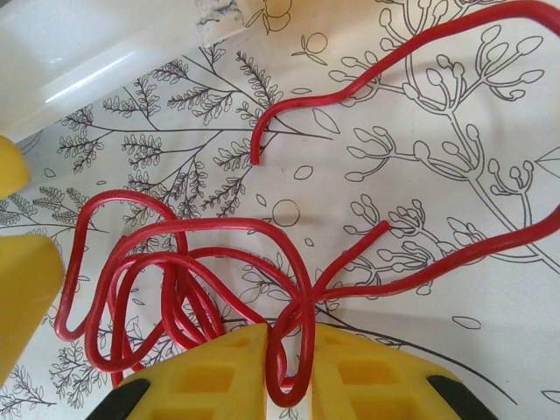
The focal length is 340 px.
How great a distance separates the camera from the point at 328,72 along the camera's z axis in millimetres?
106

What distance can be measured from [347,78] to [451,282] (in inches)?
2.60

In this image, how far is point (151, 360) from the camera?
4.78 inches

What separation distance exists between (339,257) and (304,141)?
38 millimetres

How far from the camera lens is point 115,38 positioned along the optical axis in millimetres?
93

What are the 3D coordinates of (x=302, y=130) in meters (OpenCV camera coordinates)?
(0.006, -0.025, 0.108)

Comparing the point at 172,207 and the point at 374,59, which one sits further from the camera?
the point at 172,207

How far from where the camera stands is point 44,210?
143mm

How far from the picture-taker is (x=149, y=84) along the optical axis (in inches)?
5.07

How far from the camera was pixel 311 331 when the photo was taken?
0.266ft

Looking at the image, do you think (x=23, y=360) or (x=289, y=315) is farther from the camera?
(x=23, y=360)

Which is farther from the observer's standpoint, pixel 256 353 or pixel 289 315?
pixel 289 315

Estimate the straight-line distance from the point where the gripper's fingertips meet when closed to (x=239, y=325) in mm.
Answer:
24

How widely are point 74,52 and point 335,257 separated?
9.5 centimetres

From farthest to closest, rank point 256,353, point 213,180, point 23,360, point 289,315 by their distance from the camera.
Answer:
1. point 23,360
2. point 213,180
3. point 289,315
4. point 256,353

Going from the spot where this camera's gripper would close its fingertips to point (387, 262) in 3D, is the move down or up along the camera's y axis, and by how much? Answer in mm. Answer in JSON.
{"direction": "up", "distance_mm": 21}

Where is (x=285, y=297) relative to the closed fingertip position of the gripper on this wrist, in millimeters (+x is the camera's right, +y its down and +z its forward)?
(0, -8, 13)

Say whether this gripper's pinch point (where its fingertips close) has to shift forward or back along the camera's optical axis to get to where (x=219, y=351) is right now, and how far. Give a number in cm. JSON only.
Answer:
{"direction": "back", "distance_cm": 1.9}

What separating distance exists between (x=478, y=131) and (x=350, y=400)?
0.076 m

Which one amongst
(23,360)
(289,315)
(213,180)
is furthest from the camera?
(23,360)

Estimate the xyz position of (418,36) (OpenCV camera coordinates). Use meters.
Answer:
(0.039, -0.049, 0.096)

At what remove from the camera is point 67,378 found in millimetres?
134

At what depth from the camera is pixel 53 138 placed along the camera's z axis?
0.144 metres

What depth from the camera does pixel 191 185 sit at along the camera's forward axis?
4.73 inches

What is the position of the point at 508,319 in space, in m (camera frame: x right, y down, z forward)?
(0.058, 0.028, 0.087)

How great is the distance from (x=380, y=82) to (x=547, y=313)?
0.075m

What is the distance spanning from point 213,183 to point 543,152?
0.096 m
